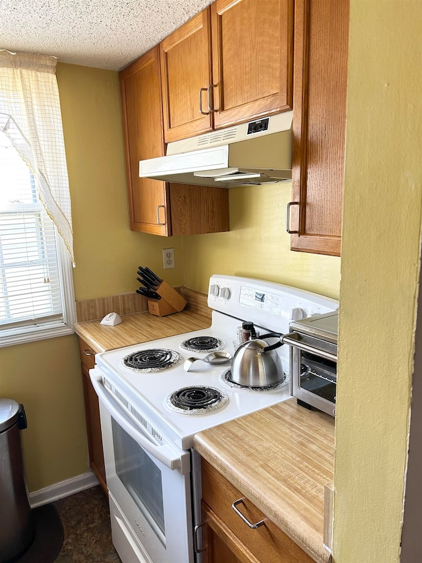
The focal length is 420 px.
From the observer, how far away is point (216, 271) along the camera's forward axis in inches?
90.7

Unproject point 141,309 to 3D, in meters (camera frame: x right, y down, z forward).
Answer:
(-0.42, 0.17, 2.51)

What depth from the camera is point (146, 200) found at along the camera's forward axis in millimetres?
2178

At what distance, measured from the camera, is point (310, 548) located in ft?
2.63

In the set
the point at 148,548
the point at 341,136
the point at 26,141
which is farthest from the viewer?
the point at 26,141

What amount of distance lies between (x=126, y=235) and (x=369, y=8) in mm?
2001

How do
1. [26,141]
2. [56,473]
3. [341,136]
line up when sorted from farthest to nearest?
[56,473]
[26,141]
[341,136]

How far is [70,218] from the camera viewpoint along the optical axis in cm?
211

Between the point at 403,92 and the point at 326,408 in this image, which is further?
the point at 326,408

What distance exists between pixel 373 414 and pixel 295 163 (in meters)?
0.87

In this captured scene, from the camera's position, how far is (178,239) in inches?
102

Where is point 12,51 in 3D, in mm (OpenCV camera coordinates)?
(-908, -1055, 1919)

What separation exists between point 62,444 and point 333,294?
1.72 meters

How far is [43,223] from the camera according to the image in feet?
7.11

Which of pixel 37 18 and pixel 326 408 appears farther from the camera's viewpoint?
pixel 37 18

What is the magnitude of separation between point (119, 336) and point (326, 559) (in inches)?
58.3

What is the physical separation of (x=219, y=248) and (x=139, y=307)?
0.63 m

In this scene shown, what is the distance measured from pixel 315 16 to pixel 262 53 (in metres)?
0.21

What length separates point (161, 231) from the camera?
207cm

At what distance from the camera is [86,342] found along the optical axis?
213 centimetres

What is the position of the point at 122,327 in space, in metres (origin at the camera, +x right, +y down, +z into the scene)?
(-0.47, 0.24, 2.22)

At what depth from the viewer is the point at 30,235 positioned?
2.14m

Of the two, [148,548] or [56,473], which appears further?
[56,473]
